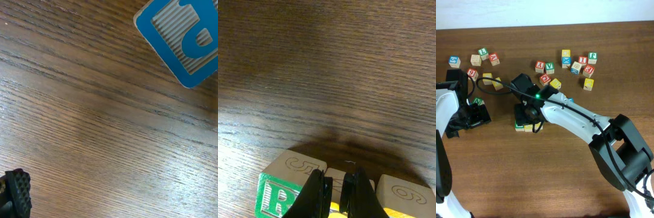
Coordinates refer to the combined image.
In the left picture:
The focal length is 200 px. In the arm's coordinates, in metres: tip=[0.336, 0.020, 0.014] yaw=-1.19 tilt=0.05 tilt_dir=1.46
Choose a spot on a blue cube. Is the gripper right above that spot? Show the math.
Blue cube: pixel (202, 36)
Where the gripper would land: (126, 149)
Gap right in the image ≈ 0.025 m
Gap up in the image ≈ 0.067 m
Image right, in the arm's axes = (cos(yaw), sin(yaw)) = (cos(-1.19), sin(-1.19)) = (0.372, -0.928)
Image up, in the arm's axes = (-sin(yaw), cos(yaw)) = (0.928, 0.372)
Move = gap right × image right + gap up × image up = 0.025 × (0.372, -0.928) + 0.067 × (0.928, 0.372) = (0.071, 0.002) m
Goal = tip + move = (0.336, 0.020) + (0.071, 0.002) = (0.407, 0.022) m
Length of the move = √(0.071² + 0.002²) = 0.071 m
Lined up (within 0.02 m)? 0.071 ≥ 0.02, so no
